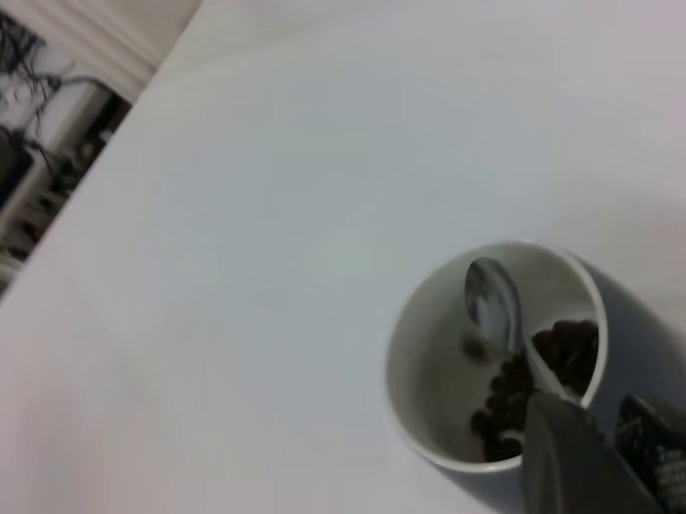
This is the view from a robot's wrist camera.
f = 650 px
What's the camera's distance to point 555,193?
~13.0 inches
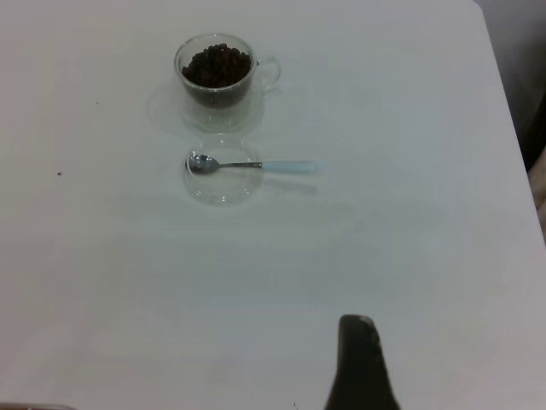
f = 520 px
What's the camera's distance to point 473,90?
~25.2 inches
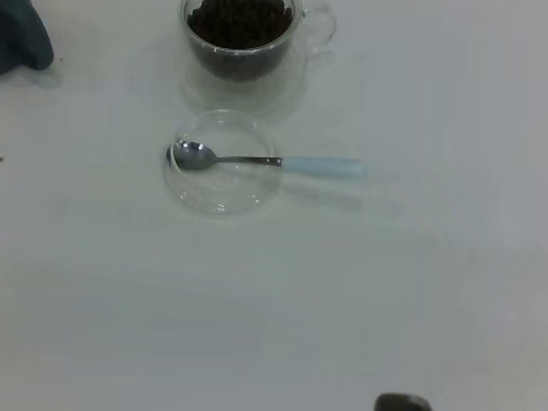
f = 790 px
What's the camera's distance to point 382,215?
~22.2 inches
